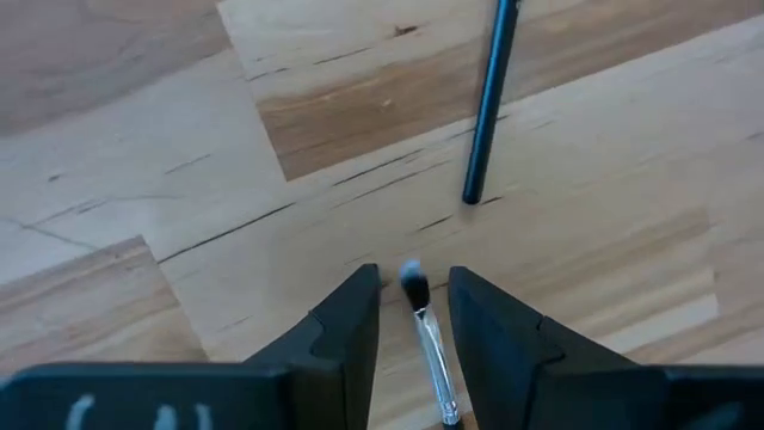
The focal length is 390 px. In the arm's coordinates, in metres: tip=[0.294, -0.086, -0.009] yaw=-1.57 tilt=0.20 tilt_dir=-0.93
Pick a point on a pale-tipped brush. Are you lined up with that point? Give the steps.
Pale-tipped brush: at (426, 351)
Spot straight below the gripper: (420, 286)
Gap right in the picture ≈ 0.001 m
Gap up in the picture ≈ -0.018 m
Picture right, in the arm's axes = (cos(yaw), sin(yaw)) = (cos(-1.57), sin(-1.57)) = (0.001, -1.000)
Picture up, in the arm's axes = (-sin(yaw), cos(yaw)) = (1.000, 0.001)
Move = gap right × picture right + gap up × picture up = 0.001 × (0.001, -1.000) + (-0.018) × (1.000, 0.001) = (-0.018, -0.001) m
Target = tip + move = (0.294, -0.086) + (-0.018, -0.001) = (0.276, -0.087) m
Distance to move = √((-0.018)² + (-0.001)²) = 0.018 m
Lined up (within 0.02 m)? 0.018 < 0.02, so yes
